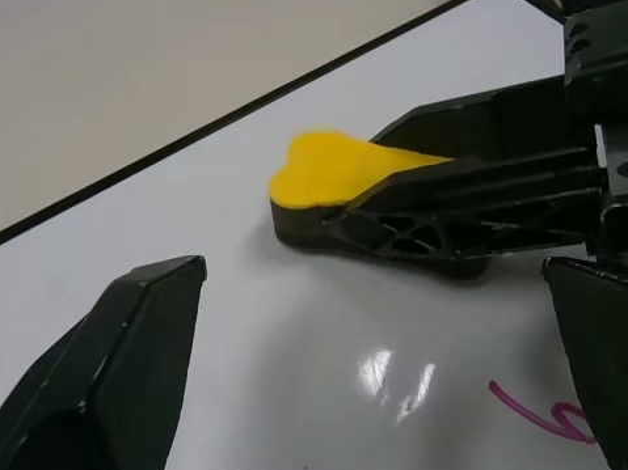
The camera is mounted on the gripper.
<question>what depth is the spot at (60, 348) at
Use cm. No need to be exact.</question>
<answer>7</answer>
<question>At what distance from the camera does the spot at (232, 261) appear in cm? No need to be exact.</question>
<answer>16</answer>
<question>If I'm looking through this camera, how far away is the spot at (1, 430) in cm? No need to be exact.</question>
<answer>6</answer>
<question>Let me know the depth of the spot at (8, 297). Use cm. No need to be exact.</question>
<answer>16</answer>
<question>Length of the straight line joining the spot at (1, 430) and the spot at (232, 261) in cm? No need to be exact.</question>
<answer>11</answer>
<question>Could you work out the distance between the spot at (8, 297) and the spot at (585, 83) in cm? No need to be exact.</question>
<answer>16</answer>
<question>How far is the spot at (24, 257) from where the picture was taken in cm? No need to be exact.</question>
<answer>16</answer>
